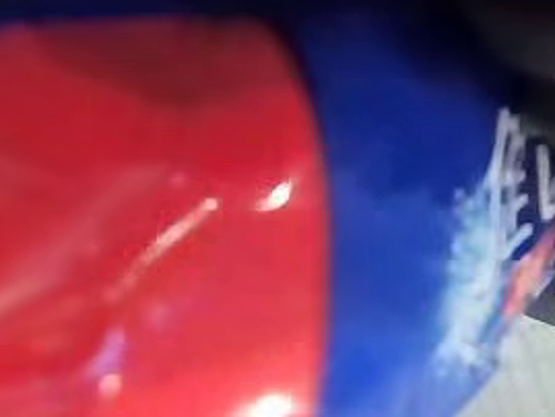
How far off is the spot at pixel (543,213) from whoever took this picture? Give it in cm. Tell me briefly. Its depth is about 7.5 cm.
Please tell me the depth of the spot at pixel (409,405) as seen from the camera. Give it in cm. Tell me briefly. Roughly 6.3 cm from the viewpoint.
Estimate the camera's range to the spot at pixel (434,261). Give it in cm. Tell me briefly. It's 6.4 cm away.
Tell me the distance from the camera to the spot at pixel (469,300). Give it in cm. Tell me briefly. Somewhere near 6.8 cm.
